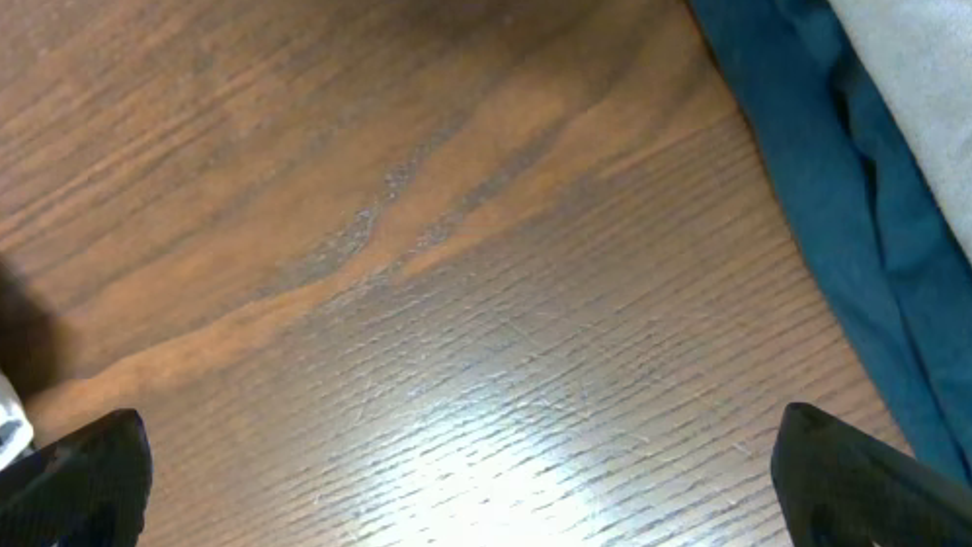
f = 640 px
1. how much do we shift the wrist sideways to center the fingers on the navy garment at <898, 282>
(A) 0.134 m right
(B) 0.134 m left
A
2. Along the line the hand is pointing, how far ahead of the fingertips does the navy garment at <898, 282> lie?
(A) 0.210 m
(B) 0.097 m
B
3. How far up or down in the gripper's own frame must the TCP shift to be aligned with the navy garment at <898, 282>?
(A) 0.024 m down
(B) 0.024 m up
A
